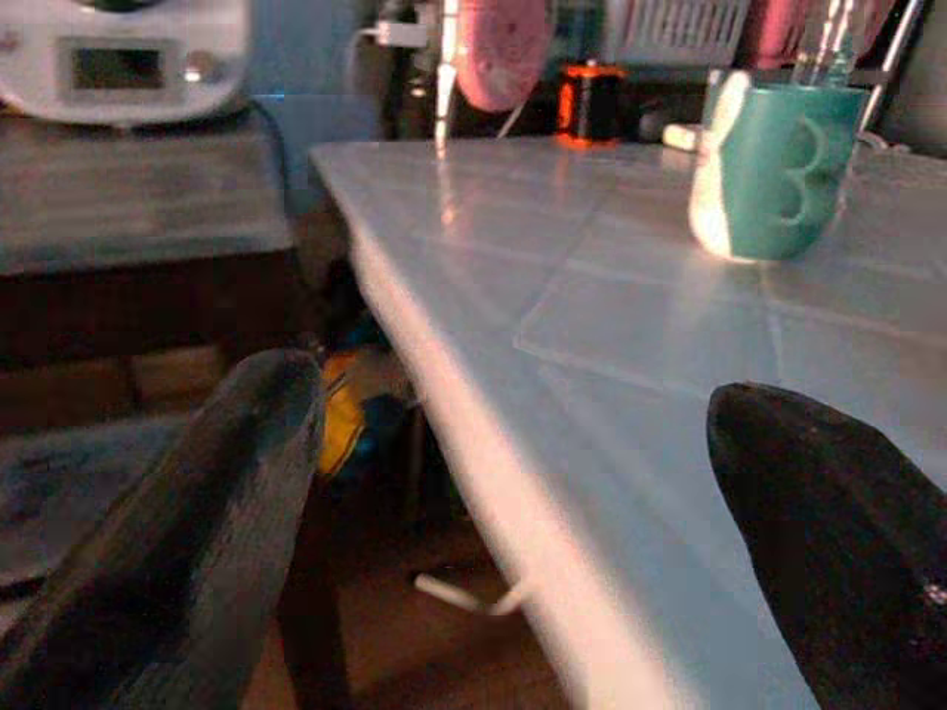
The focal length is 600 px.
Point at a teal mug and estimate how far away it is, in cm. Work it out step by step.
Location: (777, 141)
Edge pixels: (700, 149), (839, 185)
Span in the image = √((839 - 700)² + (185 - 149)²) = 144 px
Physical span ≈ 7.1 cm
Depth = focal length · physical span / span in the image = 600 · 7.1 / 144 = 29.6 cm
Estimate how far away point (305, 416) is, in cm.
9.1
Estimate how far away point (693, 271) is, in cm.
31.0
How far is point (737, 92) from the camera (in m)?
0.294
